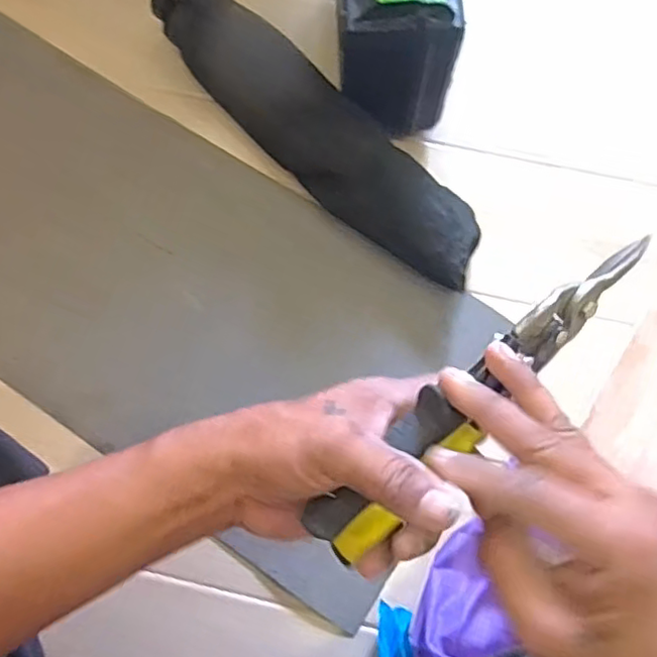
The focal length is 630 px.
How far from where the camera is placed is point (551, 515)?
0.27m

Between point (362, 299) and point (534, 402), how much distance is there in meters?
0.53

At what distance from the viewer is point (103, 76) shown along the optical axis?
32.31 inches

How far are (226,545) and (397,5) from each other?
59.6 cm

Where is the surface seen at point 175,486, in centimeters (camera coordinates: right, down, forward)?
(-7.6, 7.8, 31.1)

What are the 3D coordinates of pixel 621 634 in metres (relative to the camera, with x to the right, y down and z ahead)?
(0.114, 0.119, 0.250)

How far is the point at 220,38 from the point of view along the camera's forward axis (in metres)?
0.78

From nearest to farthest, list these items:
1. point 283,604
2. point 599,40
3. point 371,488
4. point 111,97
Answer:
point 371,488
point 283,604
point 111,97
point 599,40

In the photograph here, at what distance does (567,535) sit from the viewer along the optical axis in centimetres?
26.1

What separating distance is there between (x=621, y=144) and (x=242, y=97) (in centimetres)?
56.2

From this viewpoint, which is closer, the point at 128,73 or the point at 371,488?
the point at 371,488

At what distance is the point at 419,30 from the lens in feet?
2.12

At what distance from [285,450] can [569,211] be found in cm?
69.1

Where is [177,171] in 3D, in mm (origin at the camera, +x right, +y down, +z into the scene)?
(-194, -202, 796)

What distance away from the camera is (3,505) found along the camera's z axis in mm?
299

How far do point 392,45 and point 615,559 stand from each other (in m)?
0.57

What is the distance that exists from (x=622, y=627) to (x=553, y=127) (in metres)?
0.83

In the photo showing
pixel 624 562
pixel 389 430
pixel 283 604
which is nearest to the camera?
pixel 624 562

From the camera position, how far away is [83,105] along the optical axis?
0.82 m

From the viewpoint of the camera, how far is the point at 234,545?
688 mm

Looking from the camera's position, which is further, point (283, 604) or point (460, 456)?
point (283, 604)

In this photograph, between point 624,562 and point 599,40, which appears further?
point 599,40

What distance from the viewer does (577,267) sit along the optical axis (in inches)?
32.95
